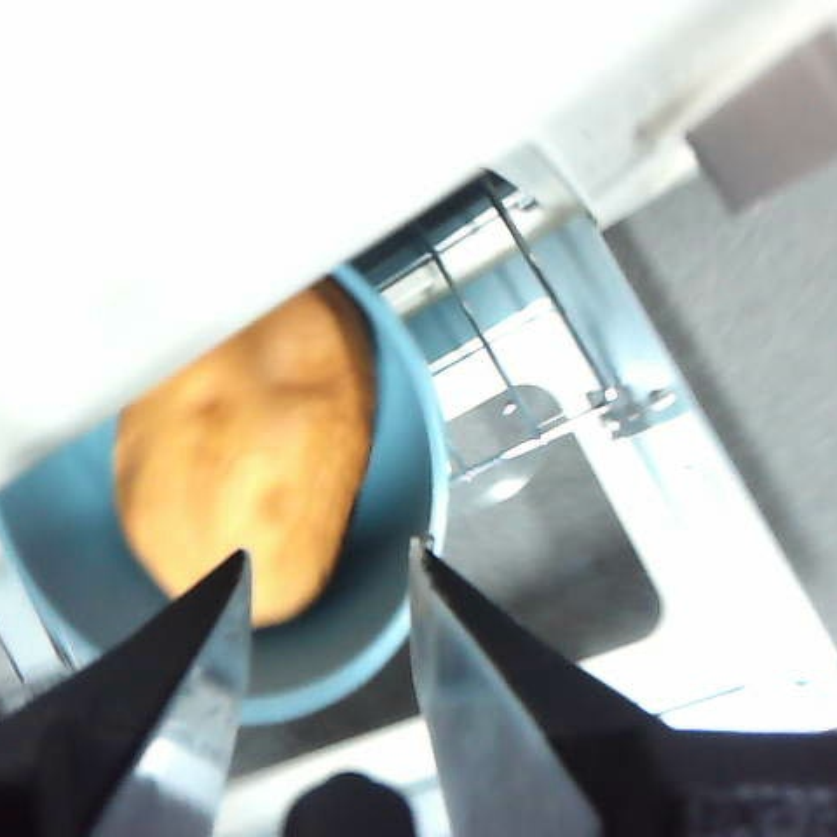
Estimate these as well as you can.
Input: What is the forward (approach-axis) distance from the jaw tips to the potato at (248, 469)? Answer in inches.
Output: 1.6 in
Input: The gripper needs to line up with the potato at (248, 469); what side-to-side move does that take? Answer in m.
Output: left: 0.020 m
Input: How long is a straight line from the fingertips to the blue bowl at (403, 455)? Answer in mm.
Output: 57 mm
